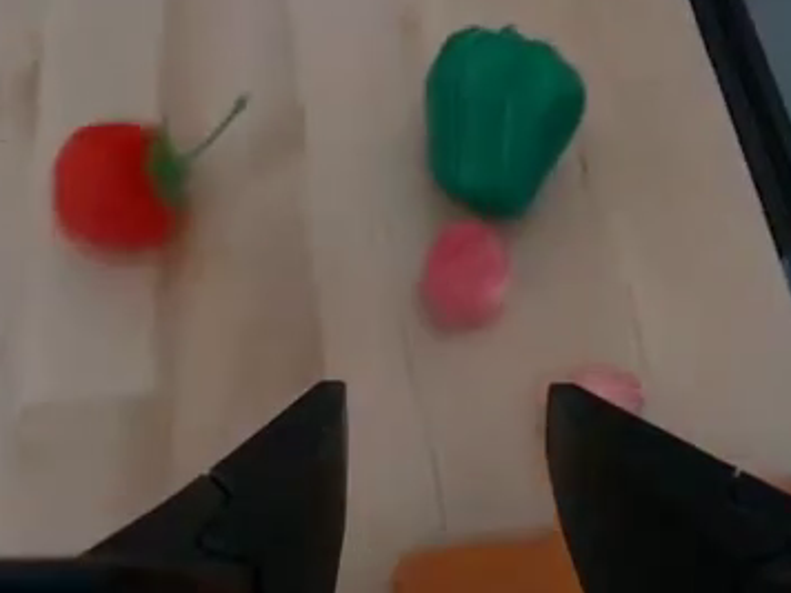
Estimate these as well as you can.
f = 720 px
Poking the pink ball at (467, 260) so it drifts toward the red toy fruit at (121, 167): right or left side, as the camera sees it?
=> right
If someone blew on the red toy fruit at (121, 167) from the side facing the middle of the photo, which way would it drift in the image, left or right?
=> left
